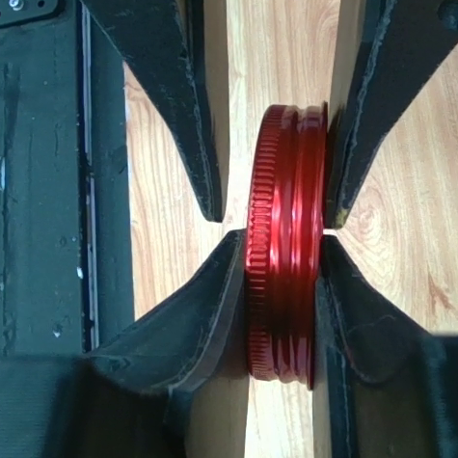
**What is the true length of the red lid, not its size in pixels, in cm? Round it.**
6

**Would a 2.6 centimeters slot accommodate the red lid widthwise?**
yes

